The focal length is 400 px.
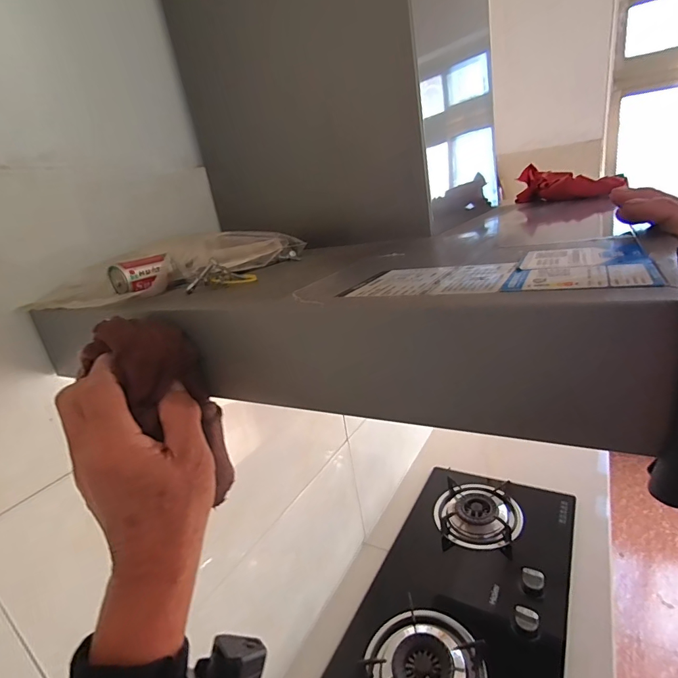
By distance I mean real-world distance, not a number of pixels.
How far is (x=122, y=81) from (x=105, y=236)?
0.583ft

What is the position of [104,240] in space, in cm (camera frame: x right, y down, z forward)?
(-26.4, -11.3, 48.0)

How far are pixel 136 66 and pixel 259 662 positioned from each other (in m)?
0.596

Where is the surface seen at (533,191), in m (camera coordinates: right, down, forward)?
(0.352, -0.265, 0.691)

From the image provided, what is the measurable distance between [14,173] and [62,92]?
0.101 metres

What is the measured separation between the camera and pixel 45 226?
1.420 ft

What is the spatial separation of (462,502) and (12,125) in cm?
106.7

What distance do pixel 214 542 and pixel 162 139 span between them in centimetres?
58.5

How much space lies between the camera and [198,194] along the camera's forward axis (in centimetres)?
56.0

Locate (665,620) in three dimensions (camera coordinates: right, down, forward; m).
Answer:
(1.177, 1.011, 1.356)

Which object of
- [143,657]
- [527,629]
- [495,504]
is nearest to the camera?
[143,657]

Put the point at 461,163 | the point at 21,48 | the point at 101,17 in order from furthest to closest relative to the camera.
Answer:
the point at 461,163
the point at 101,17
the point at 21,48

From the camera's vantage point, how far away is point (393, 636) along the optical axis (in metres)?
0.758

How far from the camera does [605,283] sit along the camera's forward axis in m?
0.170

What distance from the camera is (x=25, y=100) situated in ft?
1.363

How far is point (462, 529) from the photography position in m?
0.962

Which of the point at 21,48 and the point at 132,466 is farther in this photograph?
the point at 21,48

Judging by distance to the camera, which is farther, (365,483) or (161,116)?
(365,483)

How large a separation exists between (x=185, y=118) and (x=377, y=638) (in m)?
0.930

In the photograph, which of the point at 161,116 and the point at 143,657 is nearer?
the point at 143,657

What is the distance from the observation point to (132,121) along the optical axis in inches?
19.35

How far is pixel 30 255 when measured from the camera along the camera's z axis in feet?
1.384

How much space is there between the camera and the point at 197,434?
28.1cm
